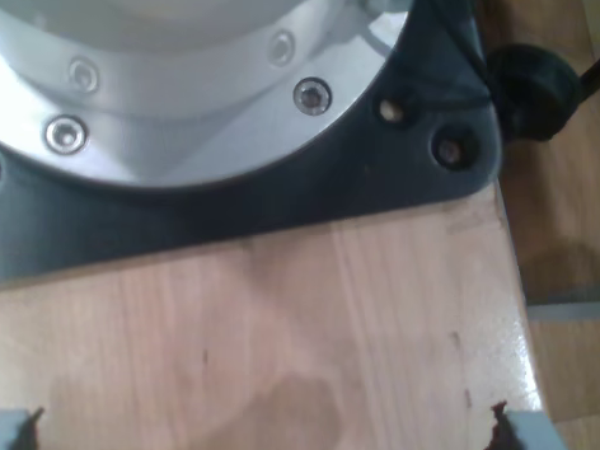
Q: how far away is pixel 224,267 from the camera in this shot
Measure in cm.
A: 18.1 centimeters
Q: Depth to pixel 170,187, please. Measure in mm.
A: 160 millimeters
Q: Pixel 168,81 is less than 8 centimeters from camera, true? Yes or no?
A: No
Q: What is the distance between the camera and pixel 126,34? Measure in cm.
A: 9.3 centimeters
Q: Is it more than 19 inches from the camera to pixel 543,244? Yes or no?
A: Yes
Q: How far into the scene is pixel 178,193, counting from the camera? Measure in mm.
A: 162 millimeters
